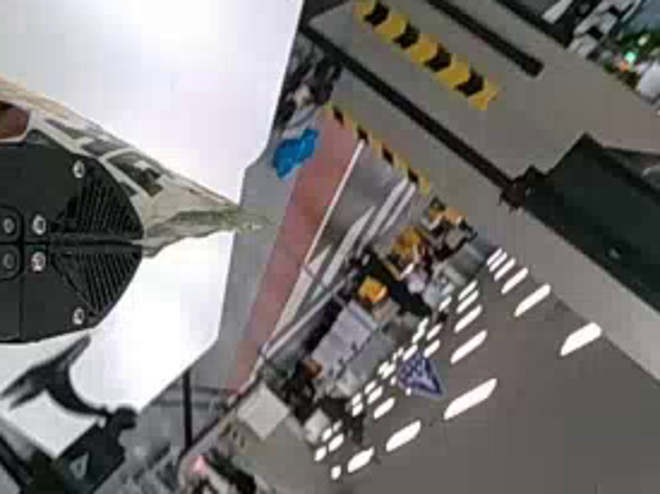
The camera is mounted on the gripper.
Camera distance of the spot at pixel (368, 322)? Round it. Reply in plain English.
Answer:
Measured from the camera, the spot at pixel (368, 322) is 890 centimetres away.
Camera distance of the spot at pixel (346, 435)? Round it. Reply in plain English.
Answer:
Measured from the camera, the spot at pixel (346, 435) is 872 centimetres away.
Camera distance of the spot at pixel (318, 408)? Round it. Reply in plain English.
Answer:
Measured from the camera, the spot at pixel (318, 408) is 888 centimetres away.
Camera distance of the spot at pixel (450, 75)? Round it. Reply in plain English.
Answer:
Measured from the camera, the spot at pixel (450, 75) is 241 centimetres away.
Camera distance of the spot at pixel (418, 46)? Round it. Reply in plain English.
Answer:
Measured from the camera, the spot at pixel (418, 46) is 243 centimetres away.
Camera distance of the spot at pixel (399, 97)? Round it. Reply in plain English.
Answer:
Measured from the camera, the spot at pixel (399, 97) is 173 centimetres away.
